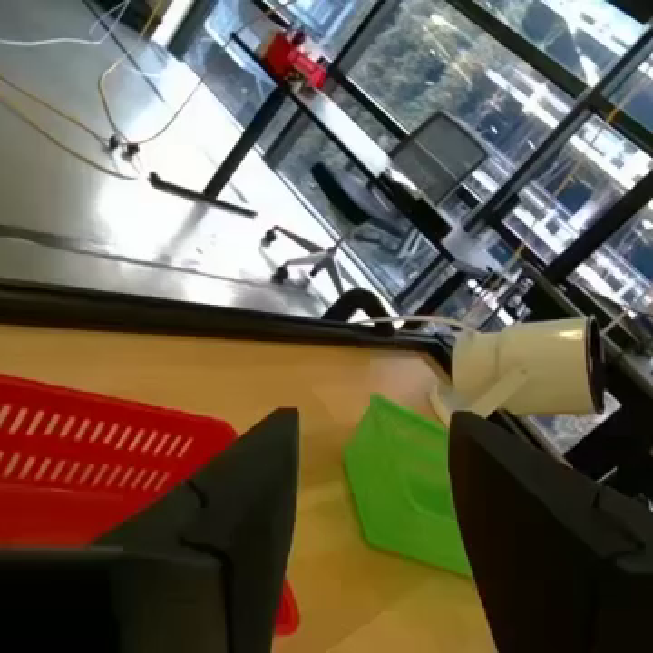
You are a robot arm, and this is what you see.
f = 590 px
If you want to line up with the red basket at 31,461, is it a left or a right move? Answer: left
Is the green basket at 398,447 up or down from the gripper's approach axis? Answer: down
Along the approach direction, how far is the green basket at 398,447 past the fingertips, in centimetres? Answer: 31.0 cm
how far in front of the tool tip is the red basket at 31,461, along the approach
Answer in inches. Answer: 5.2 in
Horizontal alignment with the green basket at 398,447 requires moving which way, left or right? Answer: right
